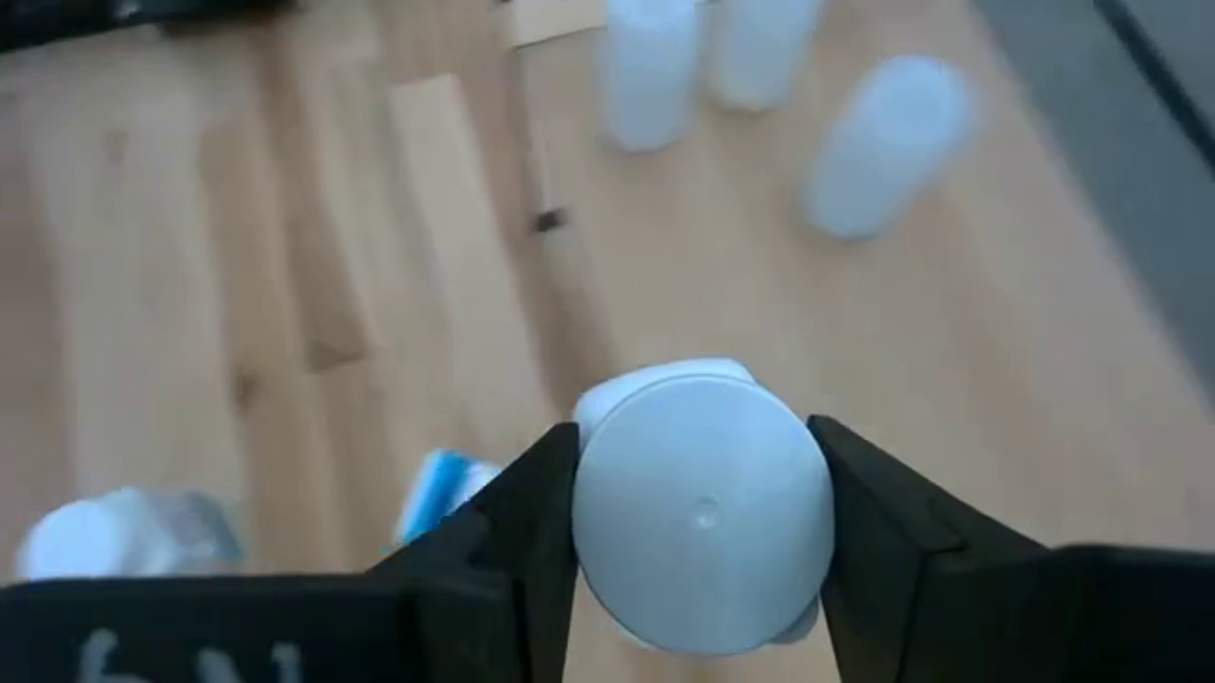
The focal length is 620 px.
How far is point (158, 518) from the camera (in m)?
0.267
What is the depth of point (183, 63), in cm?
42.8
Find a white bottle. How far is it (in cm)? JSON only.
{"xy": [137, 532], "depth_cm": 25.6}
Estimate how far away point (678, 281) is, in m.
0.384
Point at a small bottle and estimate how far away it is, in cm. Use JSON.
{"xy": [766, 27], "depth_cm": 37.4}
